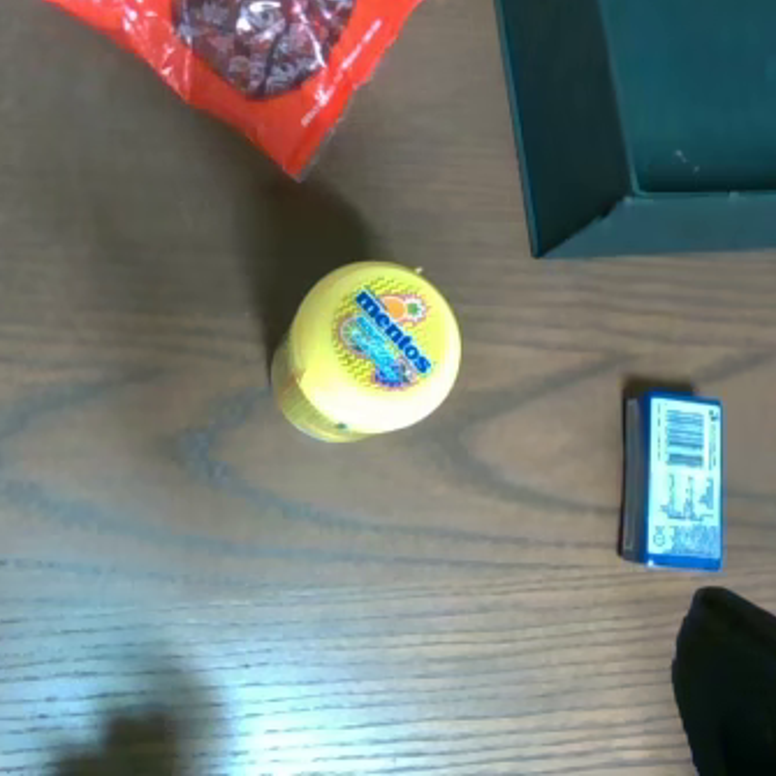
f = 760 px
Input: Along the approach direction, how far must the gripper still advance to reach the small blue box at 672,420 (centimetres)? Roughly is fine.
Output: 22
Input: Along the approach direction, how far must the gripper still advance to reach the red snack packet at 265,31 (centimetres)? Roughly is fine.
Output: 28
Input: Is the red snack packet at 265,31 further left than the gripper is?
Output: yep
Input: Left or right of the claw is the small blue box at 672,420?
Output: right
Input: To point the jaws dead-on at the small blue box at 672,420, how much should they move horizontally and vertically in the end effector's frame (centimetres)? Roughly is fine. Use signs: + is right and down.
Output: 15, 10
